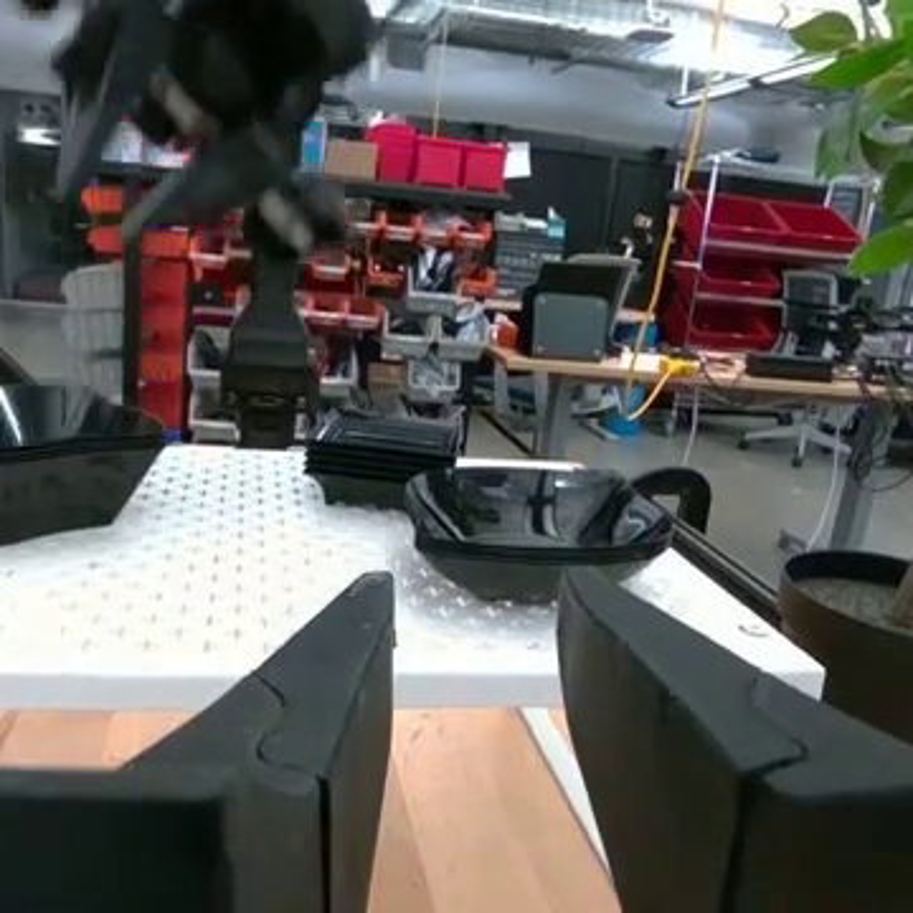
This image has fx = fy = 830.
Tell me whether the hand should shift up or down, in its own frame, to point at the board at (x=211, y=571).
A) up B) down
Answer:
B
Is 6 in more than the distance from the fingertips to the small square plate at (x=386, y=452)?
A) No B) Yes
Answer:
A
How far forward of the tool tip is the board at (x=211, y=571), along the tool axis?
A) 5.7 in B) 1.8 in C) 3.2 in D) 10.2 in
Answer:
A
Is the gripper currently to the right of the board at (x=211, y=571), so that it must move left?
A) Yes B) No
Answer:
A
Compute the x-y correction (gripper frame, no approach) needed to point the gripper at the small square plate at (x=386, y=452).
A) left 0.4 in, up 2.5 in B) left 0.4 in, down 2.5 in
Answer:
B
